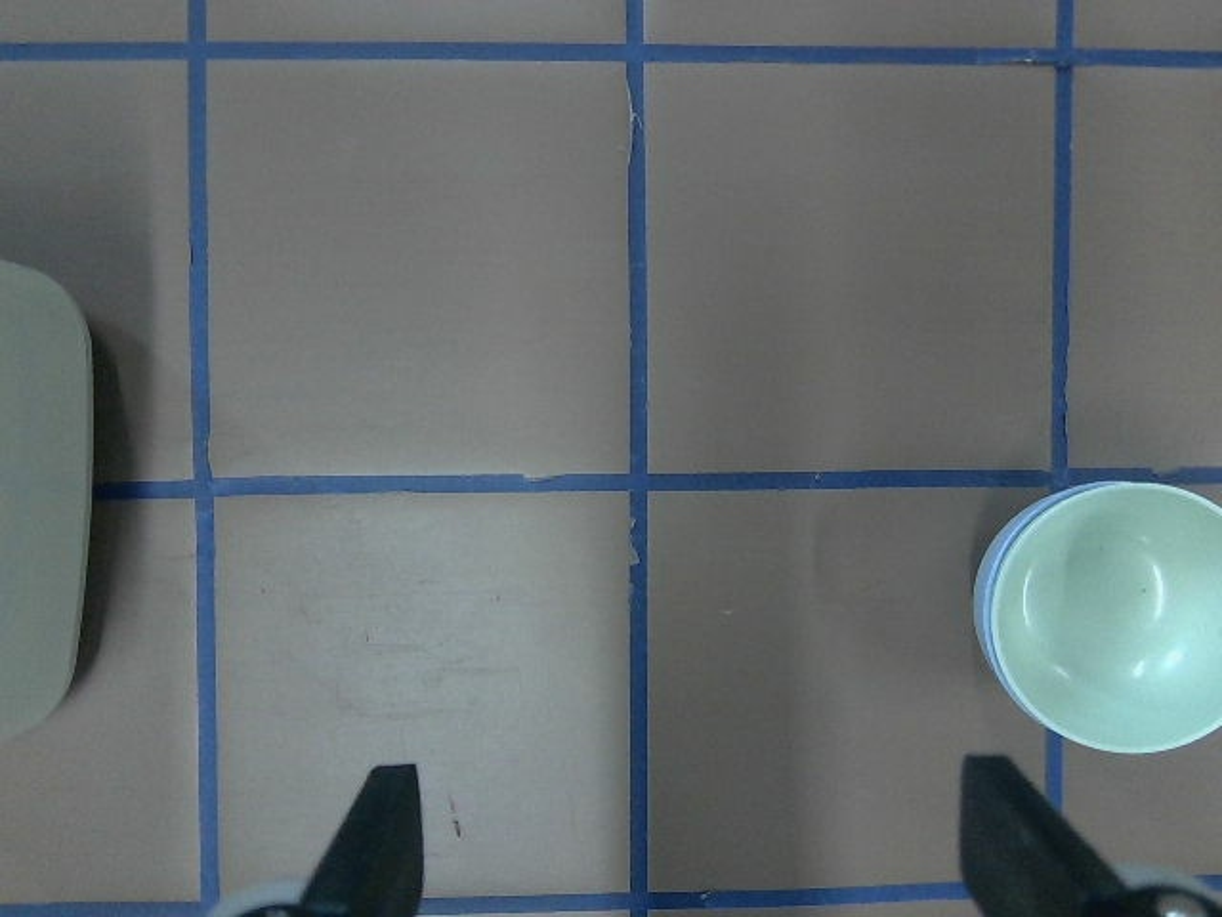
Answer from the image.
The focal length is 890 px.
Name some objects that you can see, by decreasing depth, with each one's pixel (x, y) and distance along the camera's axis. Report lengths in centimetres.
- light green bowl: [1104, 614], 49.6 cm
- pale green plastic container: [44, 341], 44.3 cm

